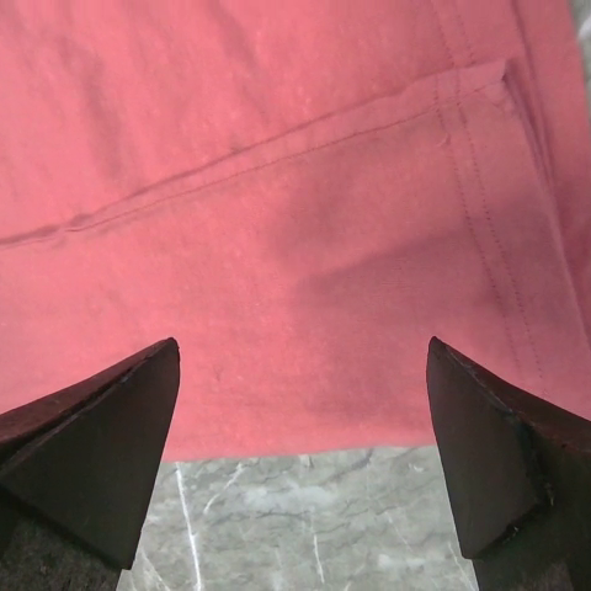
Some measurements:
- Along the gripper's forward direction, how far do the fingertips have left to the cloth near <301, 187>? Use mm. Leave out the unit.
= 65
